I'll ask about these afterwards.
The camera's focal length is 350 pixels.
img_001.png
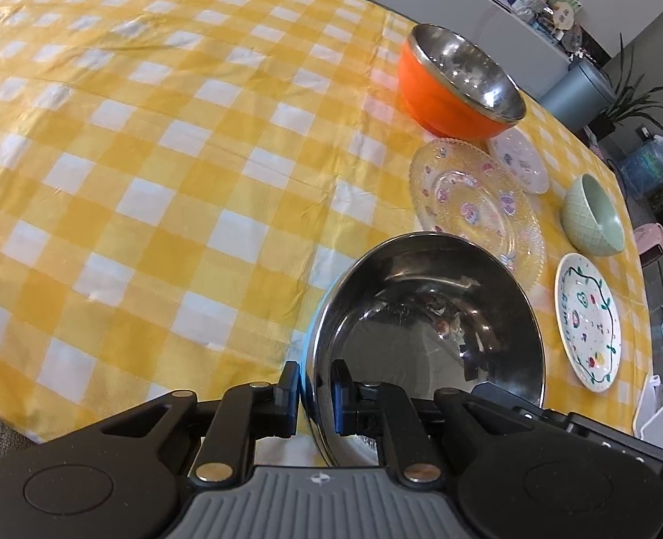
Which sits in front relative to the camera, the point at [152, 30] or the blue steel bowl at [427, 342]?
the blue steel bowl at [427, 342]
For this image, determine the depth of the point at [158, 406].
0.082 meters
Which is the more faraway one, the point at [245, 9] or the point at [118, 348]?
the point at [245, 9]
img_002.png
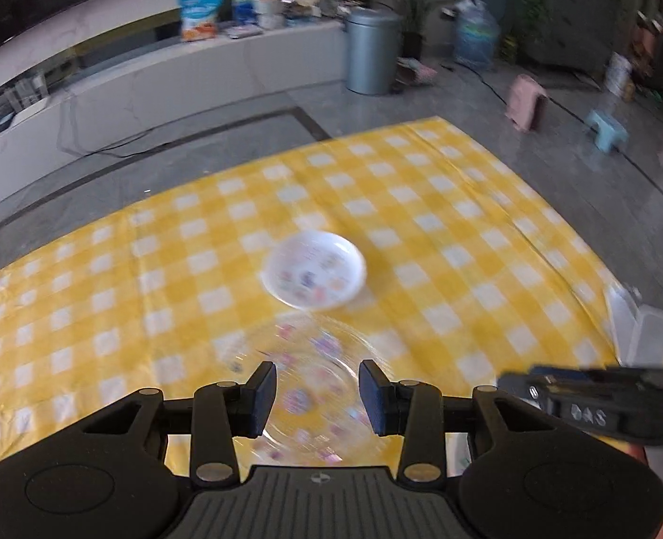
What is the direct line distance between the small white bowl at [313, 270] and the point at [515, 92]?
1.563 meters
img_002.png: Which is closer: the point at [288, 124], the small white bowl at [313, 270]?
the small white bowl at [313, 270]
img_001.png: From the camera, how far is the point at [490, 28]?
1.198 meters
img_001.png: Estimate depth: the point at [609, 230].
0.325 meters
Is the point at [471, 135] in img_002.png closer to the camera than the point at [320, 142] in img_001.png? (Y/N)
N
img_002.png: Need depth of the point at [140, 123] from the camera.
1.294 meters
